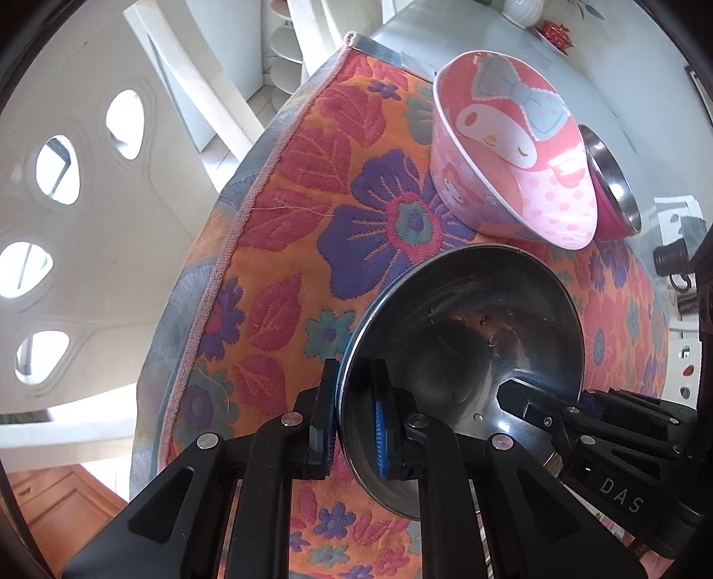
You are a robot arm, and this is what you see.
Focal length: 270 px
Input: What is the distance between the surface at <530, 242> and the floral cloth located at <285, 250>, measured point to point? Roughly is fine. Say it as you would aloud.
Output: One hundred sixty-four millimetres.
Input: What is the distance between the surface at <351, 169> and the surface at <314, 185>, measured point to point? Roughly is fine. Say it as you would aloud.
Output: Twenty-four millimetres.
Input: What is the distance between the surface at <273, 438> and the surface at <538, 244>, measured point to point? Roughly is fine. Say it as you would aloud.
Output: Two hundred three millimetres.
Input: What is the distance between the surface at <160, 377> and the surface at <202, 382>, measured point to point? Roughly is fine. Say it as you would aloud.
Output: Twenty-six millimetres.
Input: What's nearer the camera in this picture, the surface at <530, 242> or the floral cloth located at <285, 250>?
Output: The floral cloth located at <285, 250>.
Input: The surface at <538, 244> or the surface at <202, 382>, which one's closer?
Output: The surface at <202, 382>.
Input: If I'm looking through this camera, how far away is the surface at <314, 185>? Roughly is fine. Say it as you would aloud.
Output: One hundred thirty-four millimetres.
